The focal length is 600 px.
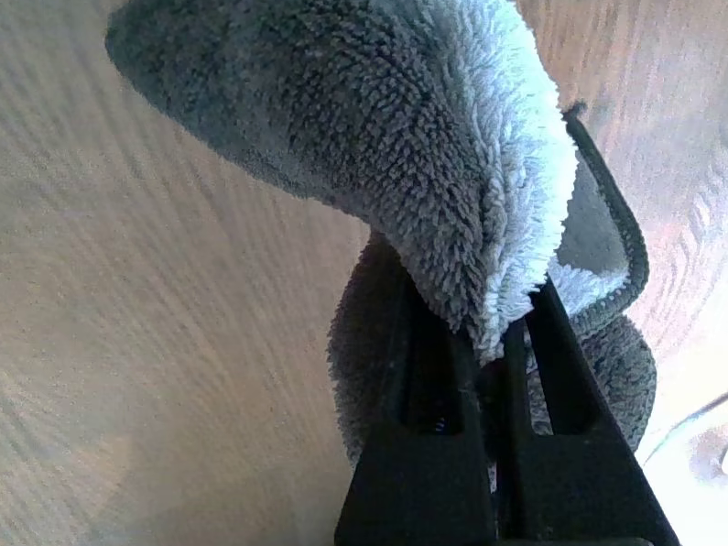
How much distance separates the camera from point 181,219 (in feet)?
1.027

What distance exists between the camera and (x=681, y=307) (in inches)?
23.40

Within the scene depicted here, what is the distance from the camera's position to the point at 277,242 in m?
0.345

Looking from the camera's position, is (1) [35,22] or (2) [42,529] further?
(2) [42,529]

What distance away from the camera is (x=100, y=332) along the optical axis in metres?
0.331

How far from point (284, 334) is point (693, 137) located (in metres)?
0.347

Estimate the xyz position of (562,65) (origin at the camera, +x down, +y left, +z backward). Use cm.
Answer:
(-12.7, -12.1, -35.4)

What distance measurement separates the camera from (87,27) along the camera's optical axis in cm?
24.8

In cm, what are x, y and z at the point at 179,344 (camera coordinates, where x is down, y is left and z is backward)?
(4.2, 10.6, -35.7)

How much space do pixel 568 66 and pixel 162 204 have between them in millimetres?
248

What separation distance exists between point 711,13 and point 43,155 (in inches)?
15.94

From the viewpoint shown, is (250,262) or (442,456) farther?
(250,262)

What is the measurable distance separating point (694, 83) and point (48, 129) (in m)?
0.406

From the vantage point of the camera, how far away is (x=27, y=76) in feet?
0.818

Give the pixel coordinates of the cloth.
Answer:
(385, 127)

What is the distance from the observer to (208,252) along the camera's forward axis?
1.081 feet

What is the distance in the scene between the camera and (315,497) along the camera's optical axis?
51.0cm

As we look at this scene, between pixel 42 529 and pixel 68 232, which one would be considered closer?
pixel 68 232
